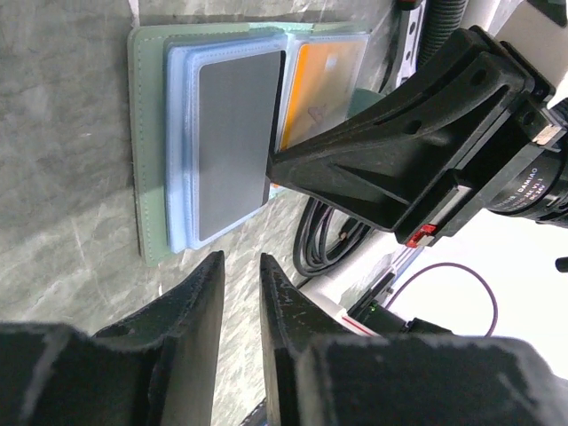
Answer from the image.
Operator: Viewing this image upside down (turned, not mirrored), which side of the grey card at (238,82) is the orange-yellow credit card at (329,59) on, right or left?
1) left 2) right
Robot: 1
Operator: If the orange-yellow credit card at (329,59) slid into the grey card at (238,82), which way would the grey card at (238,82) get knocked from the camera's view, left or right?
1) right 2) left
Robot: 2
